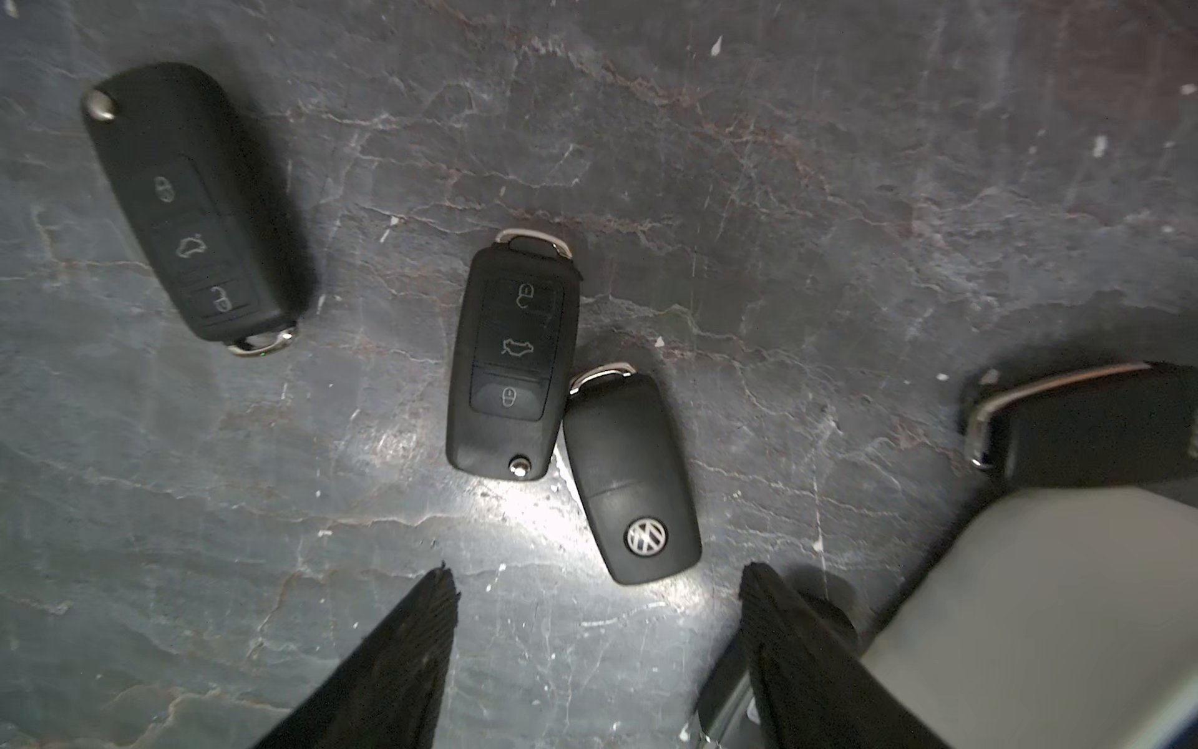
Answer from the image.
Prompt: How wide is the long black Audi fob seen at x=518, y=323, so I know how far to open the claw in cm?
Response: 3.3 centimetres

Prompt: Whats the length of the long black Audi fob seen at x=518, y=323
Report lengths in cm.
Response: 6.9 centimetres

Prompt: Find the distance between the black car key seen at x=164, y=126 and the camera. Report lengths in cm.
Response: 10.3 centimetres

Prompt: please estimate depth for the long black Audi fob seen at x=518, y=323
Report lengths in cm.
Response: 11.5 centimetres

